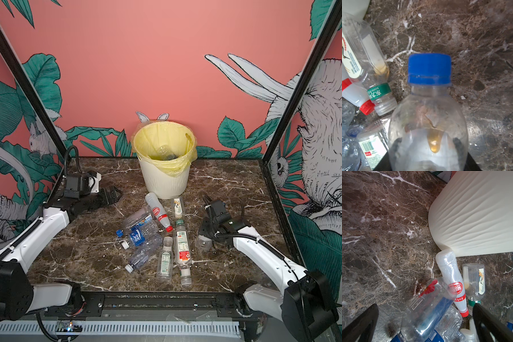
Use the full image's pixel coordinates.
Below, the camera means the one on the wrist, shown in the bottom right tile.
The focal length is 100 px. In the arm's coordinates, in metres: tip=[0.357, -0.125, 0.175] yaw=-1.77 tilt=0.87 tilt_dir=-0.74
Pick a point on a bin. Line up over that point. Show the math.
Bin: at (497, 215)
Where the gripper would land: (390, 291)
Offset right in the picture ≈ 0.118 m
Offset up in the picture ≈ 0.120 m
Picture right, in the arm's axes = (cos(yaw), sin(yaw)) = (cos(-1.77), sin(-1.77)) = (-0.198, -0.980)
Picture up, in the arm's axes = (-sin(yaw), cos(yaw)) = (0.980, -0.198)
Move = offset right · picture right + offset up · picture up = 0.118 · (-0.198, -0.980) + 0.120 · (0.980, -0.198) = (0.094, -0.139) m
Target = tip + move = (0.357, -0.125) + (0.094, -0.139) = (0.451, -0.264) m
Length of the move = √(0.094² + (-0.139)²) = 0.168 m
Lined up before moving (within 0.02 m)? 0.168 ≥ 0.02, so no
